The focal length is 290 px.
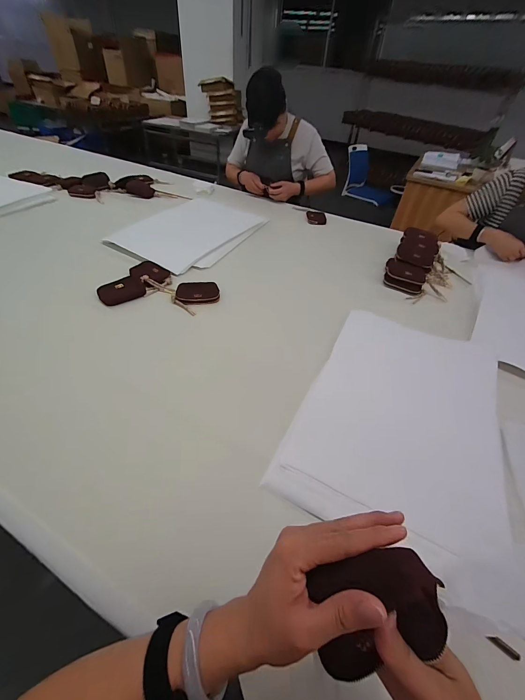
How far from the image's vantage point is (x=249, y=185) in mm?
1429

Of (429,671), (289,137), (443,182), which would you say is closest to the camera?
(429,671)

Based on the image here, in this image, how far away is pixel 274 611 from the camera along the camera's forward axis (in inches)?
8.19

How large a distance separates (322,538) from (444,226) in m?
1.428

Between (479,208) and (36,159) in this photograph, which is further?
(36,159)

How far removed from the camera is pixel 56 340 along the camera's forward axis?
1059 mm

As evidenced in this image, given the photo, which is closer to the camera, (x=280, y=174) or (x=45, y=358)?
(x=45, y=358)

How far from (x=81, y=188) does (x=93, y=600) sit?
147.7 cm

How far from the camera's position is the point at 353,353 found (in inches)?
26.67

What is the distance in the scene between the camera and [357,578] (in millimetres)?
214

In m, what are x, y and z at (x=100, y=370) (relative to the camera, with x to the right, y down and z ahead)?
(-0.348, 0.044, 0.624)

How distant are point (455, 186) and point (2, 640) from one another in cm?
344.8

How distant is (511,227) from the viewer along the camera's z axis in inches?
47.39

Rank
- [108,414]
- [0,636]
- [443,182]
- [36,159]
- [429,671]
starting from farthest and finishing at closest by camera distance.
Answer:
[443,182] > [36,159] > [0,636] > [108,414] > [429,671]

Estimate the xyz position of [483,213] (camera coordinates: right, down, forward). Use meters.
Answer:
(0.895, -0.553, 1.176)

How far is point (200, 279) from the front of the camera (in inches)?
33.20

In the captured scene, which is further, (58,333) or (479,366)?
(58,333)

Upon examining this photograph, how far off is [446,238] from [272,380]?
3.876 feet

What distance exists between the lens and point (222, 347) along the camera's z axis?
713 millimetres

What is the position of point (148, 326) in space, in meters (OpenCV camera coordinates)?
(-0.280, -0.058, 0.715)

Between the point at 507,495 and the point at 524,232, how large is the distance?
1206 millimetres

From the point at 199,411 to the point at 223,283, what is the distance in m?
0.389

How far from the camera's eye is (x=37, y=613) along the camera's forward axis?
101.6 centimetres
